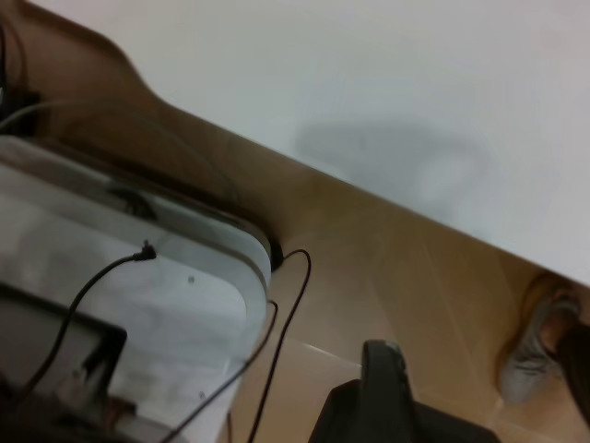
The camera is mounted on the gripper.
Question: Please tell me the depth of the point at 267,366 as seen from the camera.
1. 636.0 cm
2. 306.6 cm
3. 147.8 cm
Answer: 3. 147.8 cm

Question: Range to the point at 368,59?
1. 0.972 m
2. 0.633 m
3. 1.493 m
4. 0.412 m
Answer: 4. 0.412 m

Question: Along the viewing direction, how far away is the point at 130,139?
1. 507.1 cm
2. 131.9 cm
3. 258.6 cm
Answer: 2. 131.9 cm

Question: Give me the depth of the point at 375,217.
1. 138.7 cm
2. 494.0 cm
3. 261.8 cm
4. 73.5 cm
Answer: 1. 138.7 cm

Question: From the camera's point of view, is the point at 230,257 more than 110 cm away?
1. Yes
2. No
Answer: 2. No

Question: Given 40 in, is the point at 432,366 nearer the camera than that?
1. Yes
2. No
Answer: 2. No

